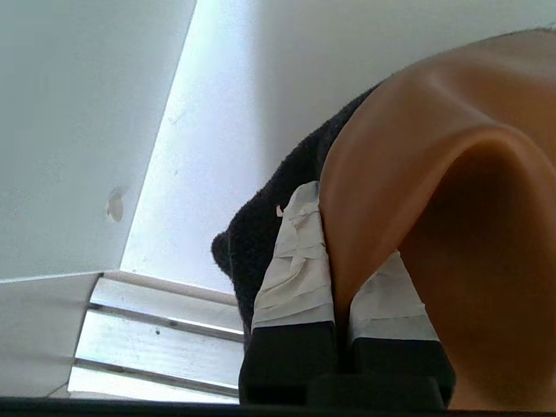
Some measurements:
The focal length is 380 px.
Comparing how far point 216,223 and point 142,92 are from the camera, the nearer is point 142,92.
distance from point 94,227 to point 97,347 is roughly 4.3 inches
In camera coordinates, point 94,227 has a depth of 8.5 inches.
